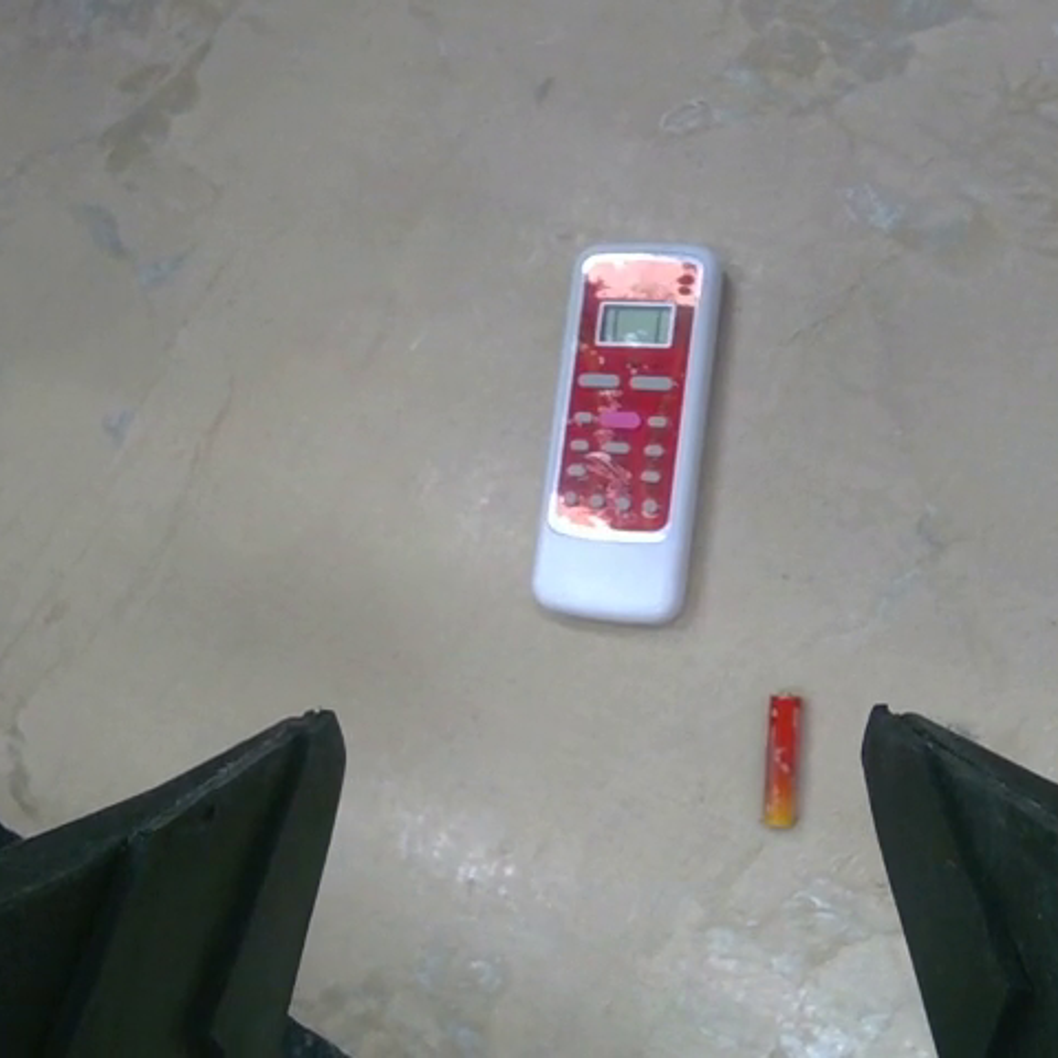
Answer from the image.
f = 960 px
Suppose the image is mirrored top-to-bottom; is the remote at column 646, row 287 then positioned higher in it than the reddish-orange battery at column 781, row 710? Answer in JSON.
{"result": "no"}
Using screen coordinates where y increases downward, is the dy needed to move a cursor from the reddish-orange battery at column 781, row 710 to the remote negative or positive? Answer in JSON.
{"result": "negative"}
